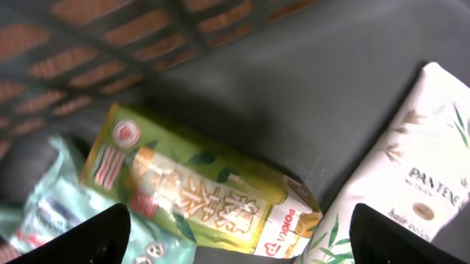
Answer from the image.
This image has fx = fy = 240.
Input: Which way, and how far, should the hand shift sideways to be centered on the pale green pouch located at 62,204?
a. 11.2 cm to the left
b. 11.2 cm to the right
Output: a. 11.2 cm to the left
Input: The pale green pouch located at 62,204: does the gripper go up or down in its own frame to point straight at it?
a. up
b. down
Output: b. down
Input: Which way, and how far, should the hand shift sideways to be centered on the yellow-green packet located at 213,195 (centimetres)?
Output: 1.1 cm to the left
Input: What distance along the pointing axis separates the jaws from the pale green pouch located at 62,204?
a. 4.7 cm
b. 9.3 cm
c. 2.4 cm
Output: a. 4.7 cm
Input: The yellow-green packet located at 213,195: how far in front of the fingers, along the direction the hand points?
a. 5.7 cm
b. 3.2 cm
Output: b. 3.2 cm
